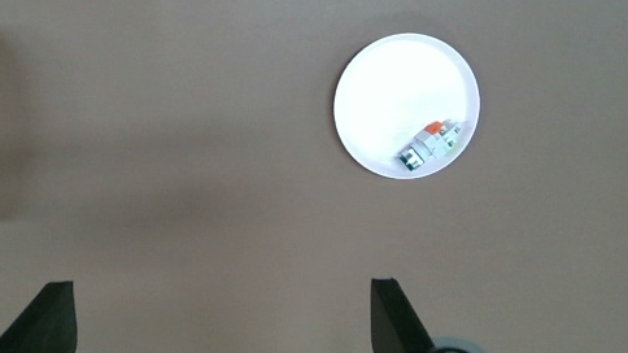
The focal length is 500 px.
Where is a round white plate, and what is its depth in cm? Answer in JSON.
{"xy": [406, 82], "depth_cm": 64.0}
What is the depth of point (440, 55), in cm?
63.5
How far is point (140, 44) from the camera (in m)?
0.64
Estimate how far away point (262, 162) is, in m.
0.66
